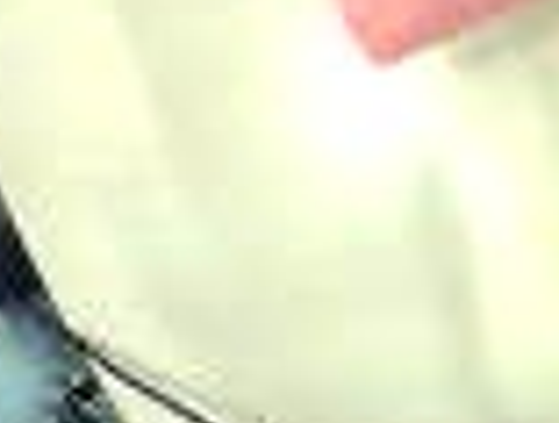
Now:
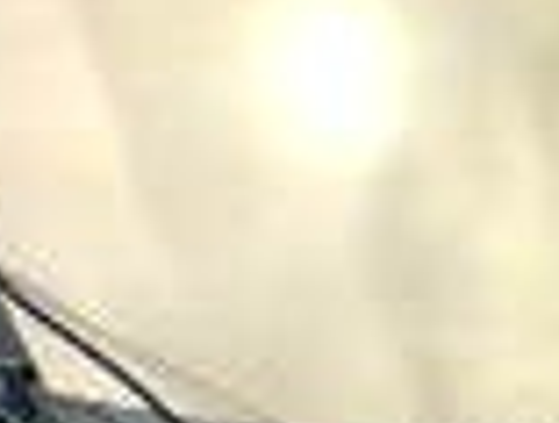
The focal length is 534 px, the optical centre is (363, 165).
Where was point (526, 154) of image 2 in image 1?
[550, 276]
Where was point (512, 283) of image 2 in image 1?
[542, 367]
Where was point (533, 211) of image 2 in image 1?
[557, 316]
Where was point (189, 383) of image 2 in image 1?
out of view
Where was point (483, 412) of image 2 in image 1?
out of view
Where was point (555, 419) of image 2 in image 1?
out of view
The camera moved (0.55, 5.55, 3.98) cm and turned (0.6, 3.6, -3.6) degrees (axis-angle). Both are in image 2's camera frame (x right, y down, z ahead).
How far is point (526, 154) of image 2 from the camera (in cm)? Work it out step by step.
In image 1: (550, 276)
Lens distortion: too large to triangulate
Depth by eye ≈ 17.2 cm
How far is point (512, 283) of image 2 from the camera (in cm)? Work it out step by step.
In image 1: (542, 367)
Lens distortion: too large to triangulate
Depth by eye ≈ 19.2 cm
